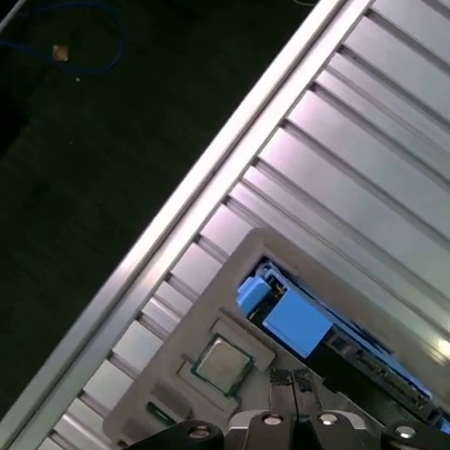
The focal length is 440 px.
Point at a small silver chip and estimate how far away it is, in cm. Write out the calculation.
Position in the image: (222, 365)
Edge pixels: (203, 352), (242, 378)
Apparent span = √((242 − 203)² + (378 − 352)²) = 47 px
Actual span ≈ 3.7 cm
Depth = focal length × actual span / apparent span = 440 × 3.7 / 47 = 34.6 cm
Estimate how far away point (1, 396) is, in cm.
116.7
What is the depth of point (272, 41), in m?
1.204
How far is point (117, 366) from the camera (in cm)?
35.8
